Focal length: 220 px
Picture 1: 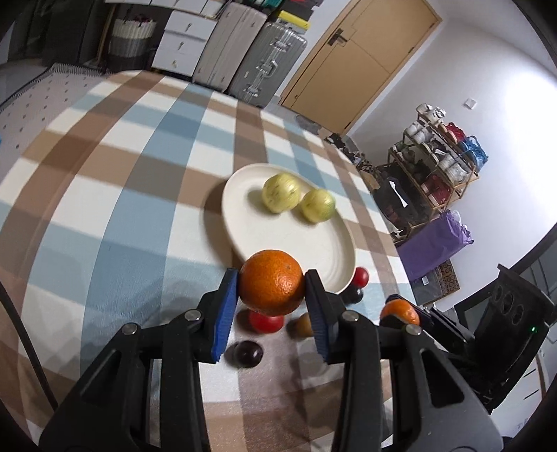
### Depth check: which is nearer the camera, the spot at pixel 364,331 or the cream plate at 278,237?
The spot at pixel 364,331

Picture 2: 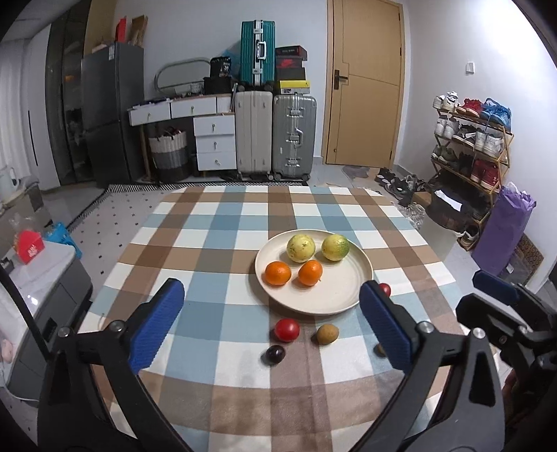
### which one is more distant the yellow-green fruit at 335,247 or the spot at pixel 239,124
The spot at pixel 239,124

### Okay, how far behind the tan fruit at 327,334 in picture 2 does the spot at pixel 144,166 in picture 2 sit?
Approximately 156.3cm

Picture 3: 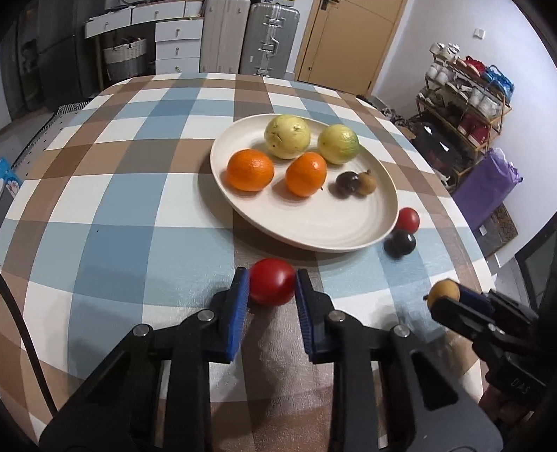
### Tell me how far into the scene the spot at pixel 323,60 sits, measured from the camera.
Approximately 167.2cm

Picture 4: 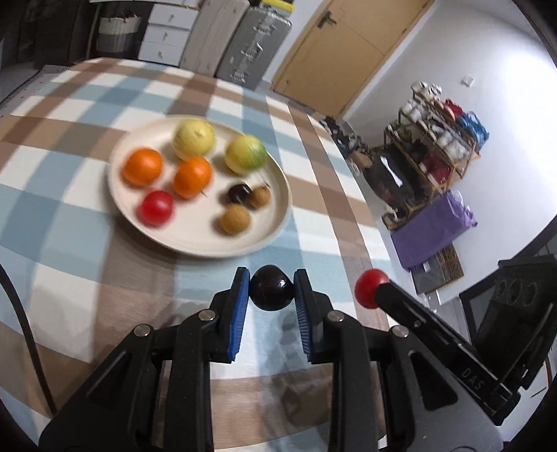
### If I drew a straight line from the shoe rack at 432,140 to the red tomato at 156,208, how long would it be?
Approximately 153.9cm

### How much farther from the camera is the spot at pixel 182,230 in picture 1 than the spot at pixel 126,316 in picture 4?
8.3cm

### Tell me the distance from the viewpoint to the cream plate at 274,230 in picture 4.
Approximately 20.9cm

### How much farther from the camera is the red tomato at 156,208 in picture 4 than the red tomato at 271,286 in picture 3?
2.6cm

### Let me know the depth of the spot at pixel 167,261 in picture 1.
Approximately 17.6cm

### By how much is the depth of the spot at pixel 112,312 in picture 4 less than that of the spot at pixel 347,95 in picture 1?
191.4cm

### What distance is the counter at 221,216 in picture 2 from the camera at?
Approximately 51.3cm

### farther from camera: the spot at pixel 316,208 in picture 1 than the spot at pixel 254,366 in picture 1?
Yes

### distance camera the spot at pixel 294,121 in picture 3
Approximately 20.0cm

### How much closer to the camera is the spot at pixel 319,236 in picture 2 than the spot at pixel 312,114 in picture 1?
177.9cm

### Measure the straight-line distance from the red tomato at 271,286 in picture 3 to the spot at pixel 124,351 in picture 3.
Approximately 8.9cm

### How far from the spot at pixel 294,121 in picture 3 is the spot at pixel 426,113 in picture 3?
Approximately 175.0cm

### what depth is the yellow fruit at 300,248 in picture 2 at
Approximately 35.8cm

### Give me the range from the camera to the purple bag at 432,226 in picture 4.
Approximately 107.7cm

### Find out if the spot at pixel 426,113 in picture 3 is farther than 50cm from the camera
Yes

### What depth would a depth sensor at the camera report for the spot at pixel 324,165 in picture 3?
Approximately 18.5cm

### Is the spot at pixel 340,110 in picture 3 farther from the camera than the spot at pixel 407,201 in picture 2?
No

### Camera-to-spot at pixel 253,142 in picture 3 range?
Approximately 23.7cm

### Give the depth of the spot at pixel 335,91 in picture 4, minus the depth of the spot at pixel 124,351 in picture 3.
194.7cm

